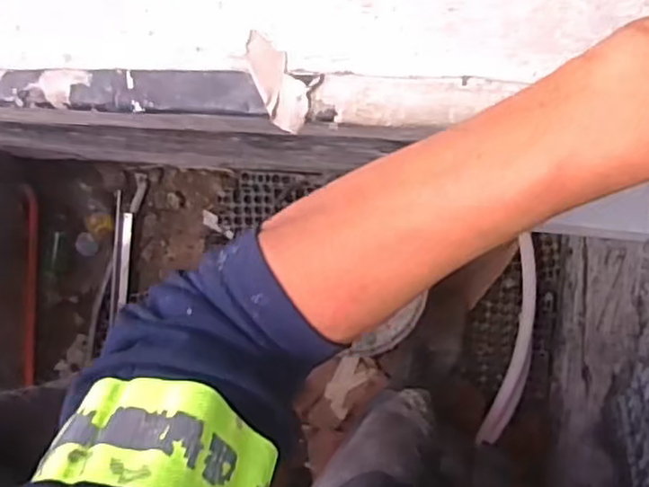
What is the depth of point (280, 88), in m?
0.38
